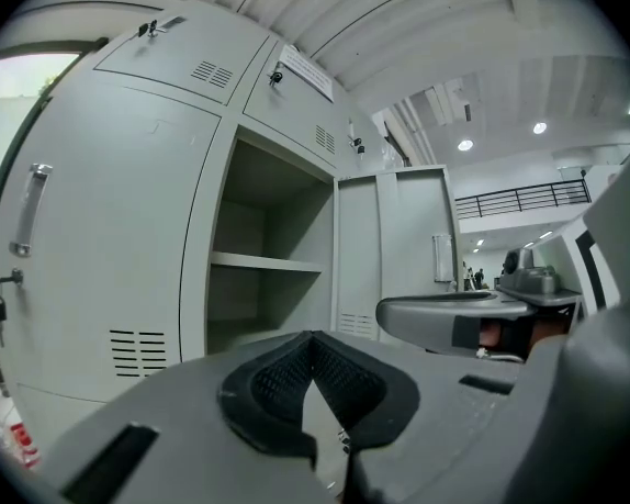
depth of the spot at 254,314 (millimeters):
616
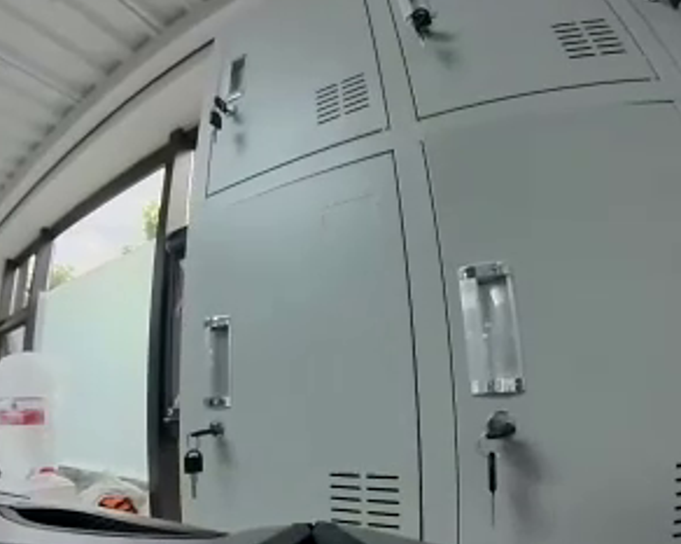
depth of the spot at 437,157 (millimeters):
350
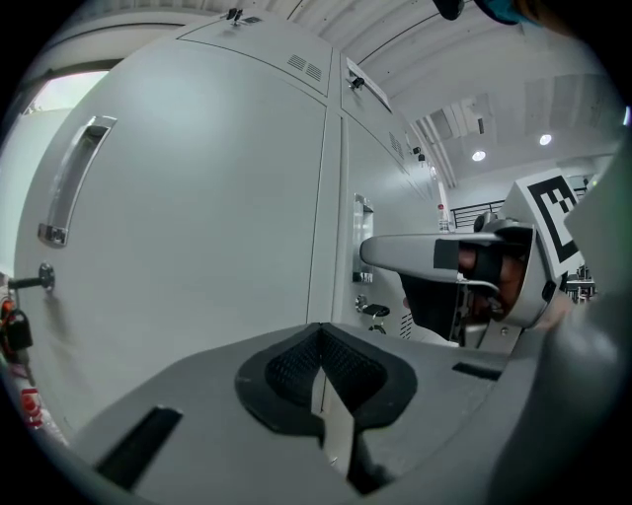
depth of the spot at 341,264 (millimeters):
159
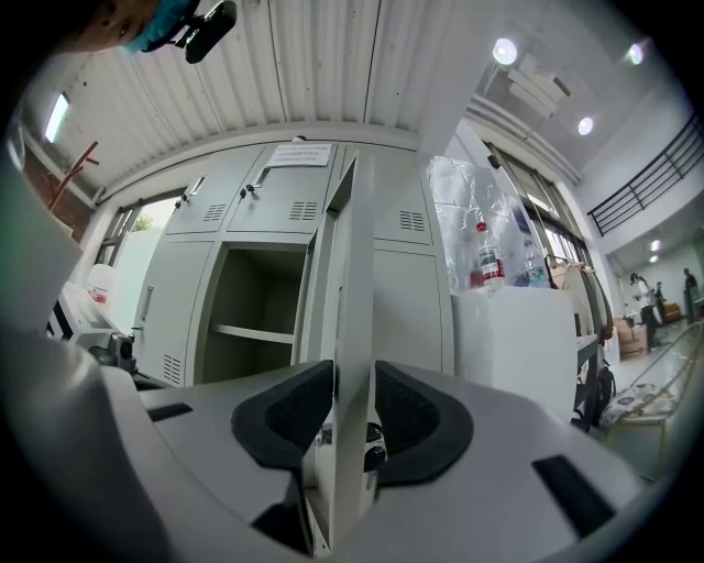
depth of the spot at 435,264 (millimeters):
382
